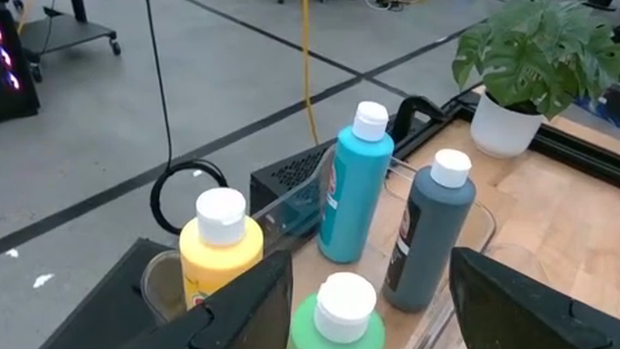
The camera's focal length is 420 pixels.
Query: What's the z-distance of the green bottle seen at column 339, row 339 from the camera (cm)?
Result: 19.6 cm.
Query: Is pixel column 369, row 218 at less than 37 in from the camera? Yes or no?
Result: Yes.
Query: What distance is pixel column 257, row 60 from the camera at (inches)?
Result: 116.9 in.
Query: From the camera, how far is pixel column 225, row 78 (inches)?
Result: 106.2 in.
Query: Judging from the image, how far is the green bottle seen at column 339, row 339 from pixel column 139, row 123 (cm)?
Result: 219.6 cm.
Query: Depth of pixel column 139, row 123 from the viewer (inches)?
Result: 85.9 in.
